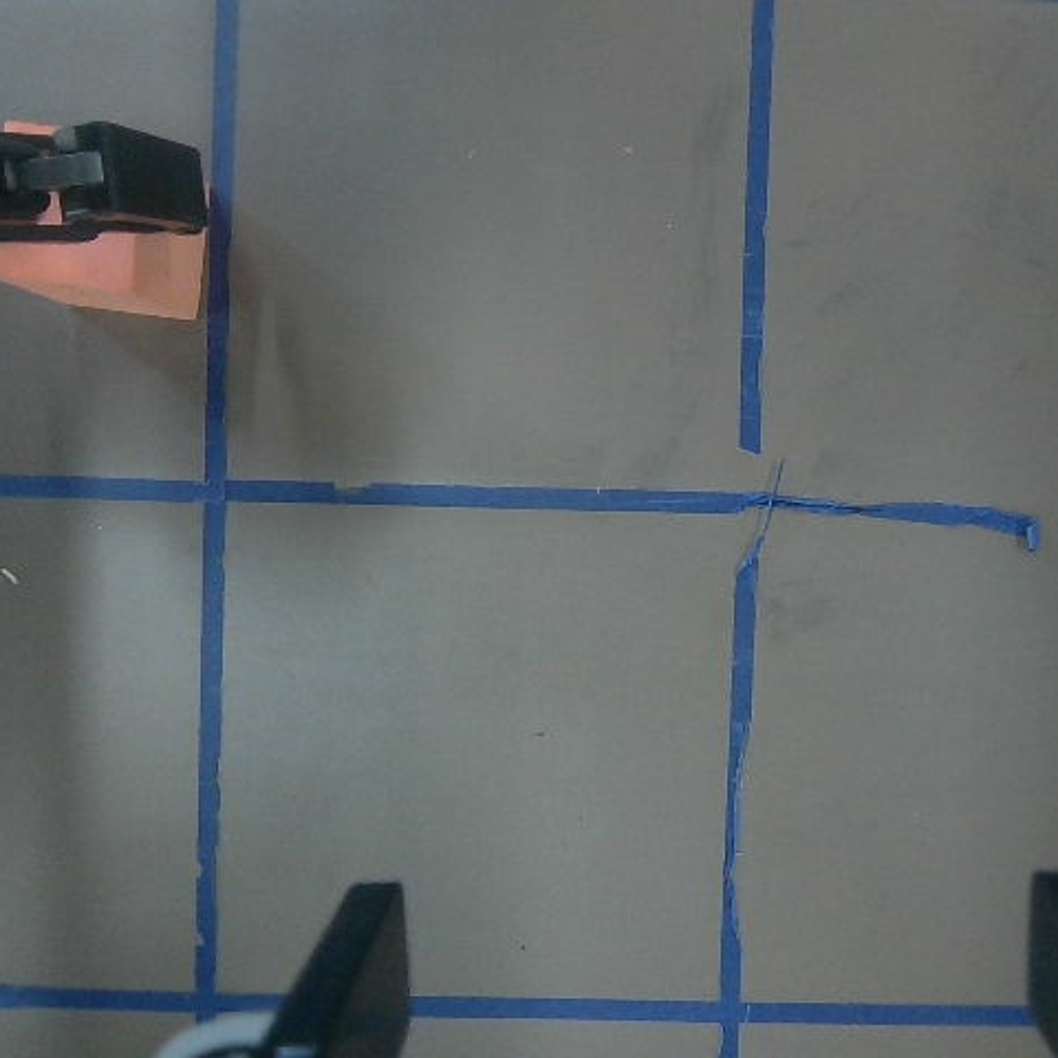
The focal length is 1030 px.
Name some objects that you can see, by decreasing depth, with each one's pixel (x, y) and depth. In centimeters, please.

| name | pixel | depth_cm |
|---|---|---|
| blue tape | [759, 1012] | 48.4 |
| blue tape | [422, 1006] | 48.3 |
| blue tape | [221, 1003] | 48.1 |
| blue tape | [1026, 527] | 47.7 |
| blue tape | [746, 580] | 47.6 |
| blue tape | [761, 54] | 46.6 |

